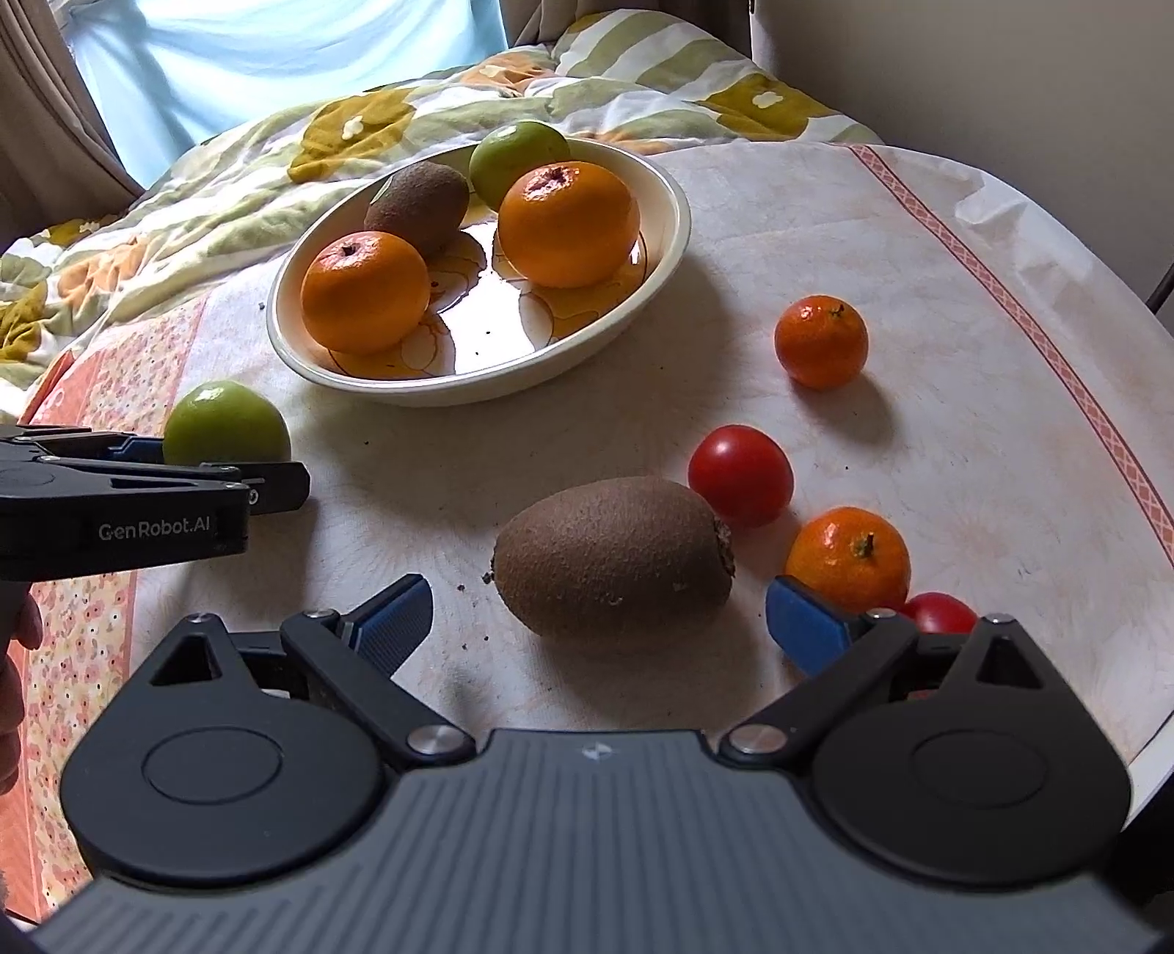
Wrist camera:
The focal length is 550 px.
Operator: Which direction should the large green fruit @ (507, 153) be pushed, away from the camera or toward the camera, so it ends up the same distance from the lens as the kiwi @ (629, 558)?
Robot: toward the camera
Operator: To focus on the large green fruit @ (507, 153) instead of the kiwi, should a photographer set the lens nearer or farther?
Robot: farther
Operator: In a Cartesian frame with y pointing up over the image, would subtracting the y of the large green fruit @ (507, 153) from the y of the kiwi give a negative or positive number?
Robot: negative
